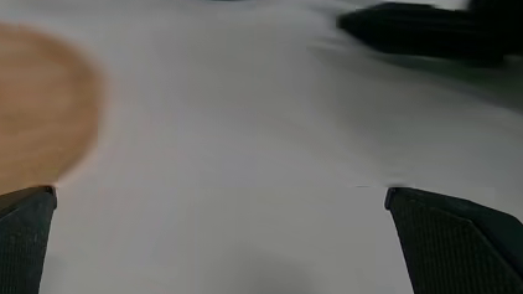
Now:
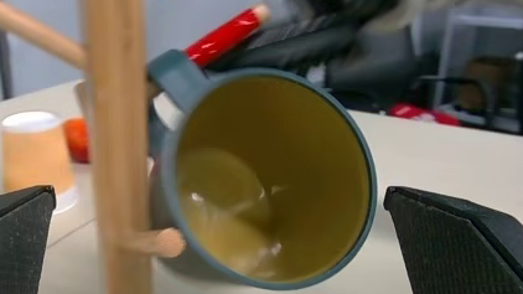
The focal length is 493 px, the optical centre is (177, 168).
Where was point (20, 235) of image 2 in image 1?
on the gripper
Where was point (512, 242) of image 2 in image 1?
on the gripper
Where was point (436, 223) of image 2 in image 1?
on the gripper
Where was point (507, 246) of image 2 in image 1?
on the gripper
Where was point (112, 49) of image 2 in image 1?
out of view
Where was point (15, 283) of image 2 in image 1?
on the gripper
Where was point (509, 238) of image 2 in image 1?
on the gripper
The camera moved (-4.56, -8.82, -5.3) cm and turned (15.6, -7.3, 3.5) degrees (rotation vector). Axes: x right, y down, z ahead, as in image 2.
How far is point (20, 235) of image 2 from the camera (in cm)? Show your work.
In image 1: it moves with the camera, so can't triangulate
Depth ~ 8.3 cm
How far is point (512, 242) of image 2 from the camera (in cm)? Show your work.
In image 1: it moves with the camera, so can't triangulate
Depth ~ 7.0 cm
